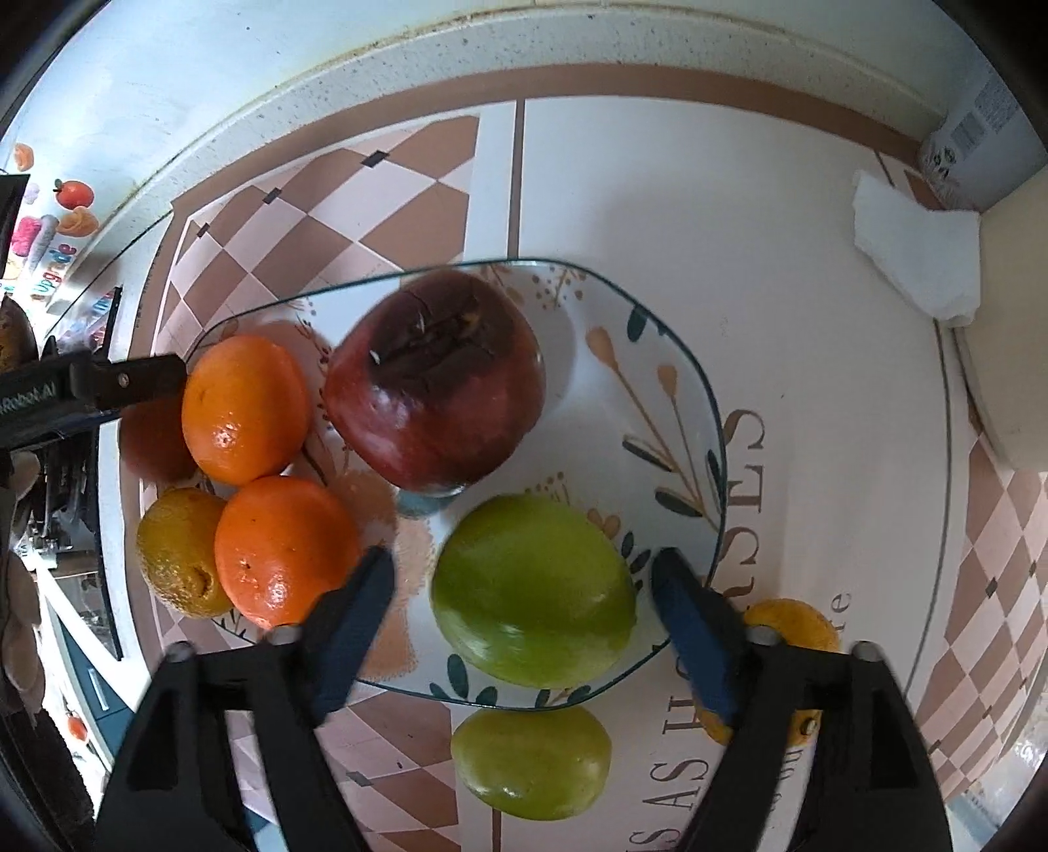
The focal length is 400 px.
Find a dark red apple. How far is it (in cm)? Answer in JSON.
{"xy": [434, 388], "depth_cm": 9.1}
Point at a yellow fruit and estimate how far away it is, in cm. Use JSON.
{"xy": [180, 548], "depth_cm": 11.7}
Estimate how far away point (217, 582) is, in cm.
12.6
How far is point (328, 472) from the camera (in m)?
0.162
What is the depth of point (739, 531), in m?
0.138
